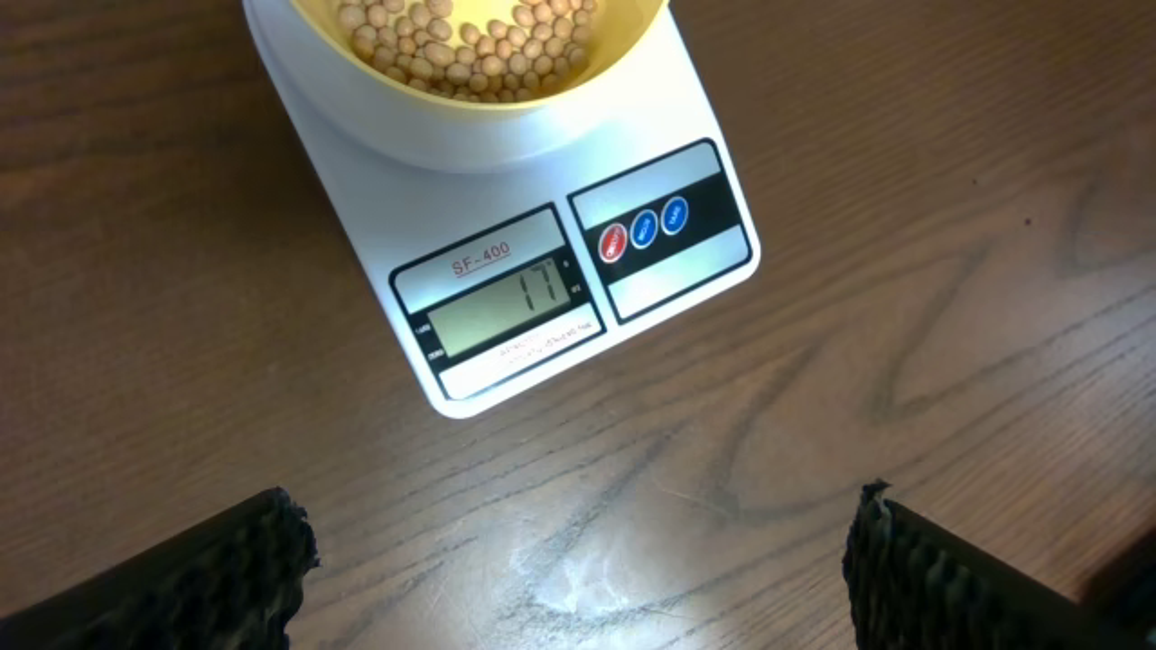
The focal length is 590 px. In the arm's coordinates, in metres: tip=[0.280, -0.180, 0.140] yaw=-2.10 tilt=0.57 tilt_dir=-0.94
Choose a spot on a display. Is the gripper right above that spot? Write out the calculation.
Display: at (510, 307)
Spot straight below the gripper: (489, 429)
Gap right in the picture ≈ 0.004 m
Gap up in the picture ≈ 0.048 m
Picture right, in the arm's axes = (cos(yaw), sin(yaw)) = (cos(-2.10), sin(-2.10)) = (-0.505, -0.863)
Picture up, in the arm's axes = (-sin(yaw), cos(yaw)) = (0.863, -0.505)
Move = gap right * picture right + gap up * picture up = 0.004 * (-0.505, -0.863) + 0.048 * (0.863, -0.505) = (0.039, -0.028) m
Target = tip + move = (0.280, -0.180) + (0.039, -0.028) = (0.319, -0.208) m
Distance to move = sqrt(0.039^2 + (-0.028)^2) = 0.048 m
Lined up (within 0.02 m)? 0.048 >= 0.02, so no
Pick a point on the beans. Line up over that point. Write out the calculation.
Beans: at (472, 38)
Spot straight below the gripper: (489, 429)
Gap right in the picture ≈ -0.014 m
Gap up in the picture ≈ 0.132 m
Picture right, in the arm's axes = (cos(yaw), sin(yaw)) = (cos(-2.10), sin(-2.10)) = (-0.505, -0.863)
Picture up, in the arm's axes = (-sin(yaw), cos(yaw)) = (0.863, -0.505)
Move = gap right * picture right + gap up * picture up = -0.014 * (-0.505, -0.863) + 0.132 * (0.863, -0.505) = (0.121, -0.055) m
Target = tip + move = (0.280, -0.180) + (0.121, -0.055) = (0.401, -0.235) m
Distance to move = sqrt(0.121^2 + (-0.055)^2) = 0.133 m
Lined up before the move (within 0.02 m)? 0.133 >= 0.02, so no
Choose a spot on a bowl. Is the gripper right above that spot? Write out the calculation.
Bowl: at (454, 105)
Spot straight below the gripper: (489, 429)
Gap right in the picture ≈ -0.020 m
Gap up in the picture ≈ 0.094 m
Picture right, in the arm's axes = (cos(yaw), sin(yaw)) = (cos(-2.10), sin(-2.10)) = (-0.505, -0.863)
Picture up, in the arm's axes = (-sin(yaw), cos(yaw)) = (0.863, -0.505)
Move = gap right * picture right + gap up * picture up = -0.020 * (-0.505, -0.863) + 0.094 * (0.863, -0.505) = (0.091, -0.030) m
Target = tip + move = (0.280, -0.180) + (0.091, -0.030) = (0.371, -0.210) m
Distance to move = sqrt(0.091^2 + (-0.030)^2) = 0.096 m
Lined up (within 0.02 m)? 0.096 >= 0.02, so no
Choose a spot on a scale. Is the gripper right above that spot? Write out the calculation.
Scale: at (544, 271)
Spot straight below the gripper: (489, 429)
Gap right in the picture ≈ 0.017 m
Gap up in the picture ≈ 0.061 m
Picture right, in the arm's axes = (cos(yaw), sin(yaw)) = (cos(-2.10), sin(-2.10)) = (-0.505, -0.863)
Picture up, in the arm's axes = (-sin(yaw), cos(yaw)) = (0.863, -0.505)
Move = gap right * picture right + gap up * picture up = 0.017 * (-0.505, -0.863) + 0.061 * (0.863, -0.505) = (0.044, -0.045) m
Target = tip + move = (0.280, -0.180) + (0.044, -0.045) = (0.324, -0.225) m
Distance to move = sqrt(0.044^2 + (-0.045)^2) = 0.063 m
Lined up (within 0.02 m)? 0.063 >= 0.02, so no
